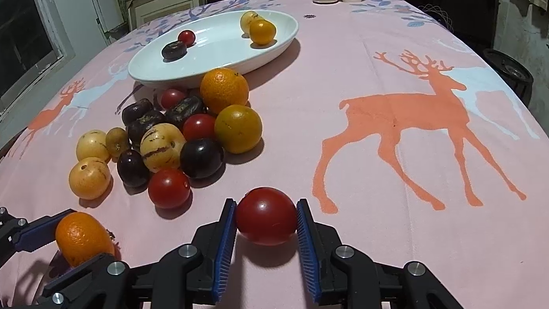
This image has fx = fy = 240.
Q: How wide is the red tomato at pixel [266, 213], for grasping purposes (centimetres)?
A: 3.1
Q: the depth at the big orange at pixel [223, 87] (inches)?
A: 8.2
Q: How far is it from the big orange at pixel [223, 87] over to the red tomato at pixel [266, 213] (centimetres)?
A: 13.3
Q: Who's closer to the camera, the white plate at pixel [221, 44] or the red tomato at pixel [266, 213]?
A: red tomato
